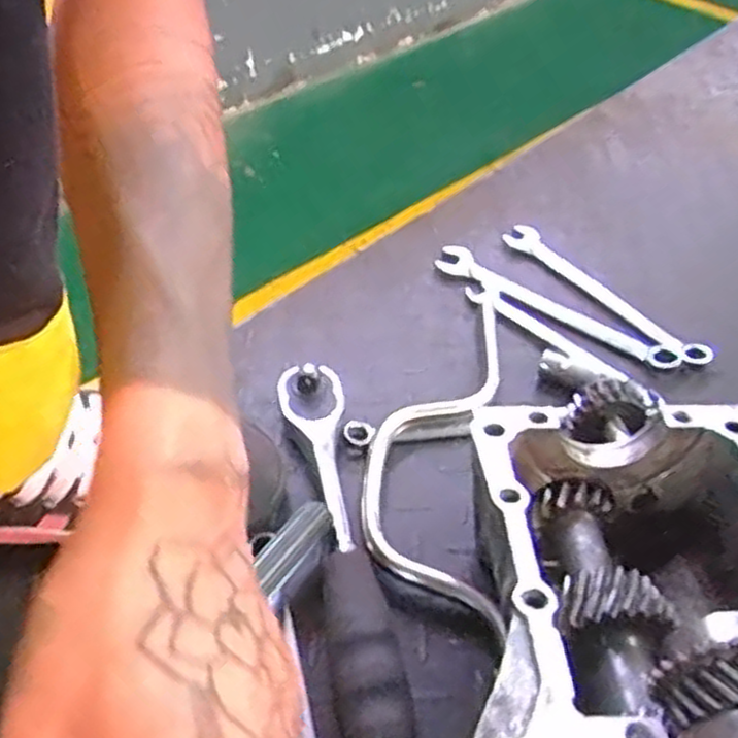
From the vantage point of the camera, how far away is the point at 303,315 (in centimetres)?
57.3

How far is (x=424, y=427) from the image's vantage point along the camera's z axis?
1.630 feet

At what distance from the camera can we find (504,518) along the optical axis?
13.01 inches

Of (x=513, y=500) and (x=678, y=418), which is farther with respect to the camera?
(x=678, y=418)

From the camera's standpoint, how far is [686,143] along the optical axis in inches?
32.11

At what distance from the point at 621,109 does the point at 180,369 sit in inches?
29.71

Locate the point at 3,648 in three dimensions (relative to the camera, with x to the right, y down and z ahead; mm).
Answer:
(-179, 137, 386)

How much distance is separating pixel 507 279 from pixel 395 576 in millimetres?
283

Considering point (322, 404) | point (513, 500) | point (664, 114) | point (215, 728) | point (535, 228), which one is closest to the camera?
point (215, 728)

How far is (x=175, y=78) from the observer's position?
0.300m

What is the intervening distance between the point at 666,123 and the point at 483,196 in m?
0.277

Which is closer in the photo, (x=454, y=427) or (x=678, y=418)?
(x=678, y=418)

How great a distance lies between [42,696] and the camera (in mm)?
219

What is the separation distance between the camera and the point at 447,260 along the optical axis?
2.061 ft

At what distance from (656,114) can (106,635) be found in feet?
2.717

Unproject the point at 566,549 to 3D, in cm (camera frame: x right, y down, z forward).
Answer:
(9.5, 8.7, 37.5)

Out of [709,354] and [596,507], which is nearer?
[596,507]

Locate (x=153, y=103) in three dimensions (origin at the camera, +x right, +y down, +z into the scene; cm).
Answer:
(-8.0, -9.8, 29.2)

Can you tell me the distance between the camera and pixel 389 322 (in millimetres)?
582

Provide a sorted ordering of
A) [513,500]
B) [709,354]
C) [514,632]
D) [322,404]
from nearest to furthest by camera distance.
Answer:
[514,632]
[513,500]
[322,404]
[709,354]

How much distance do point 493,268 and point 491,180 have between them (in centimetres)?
11.8

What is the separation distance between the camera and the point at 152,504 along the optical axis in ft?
0.773
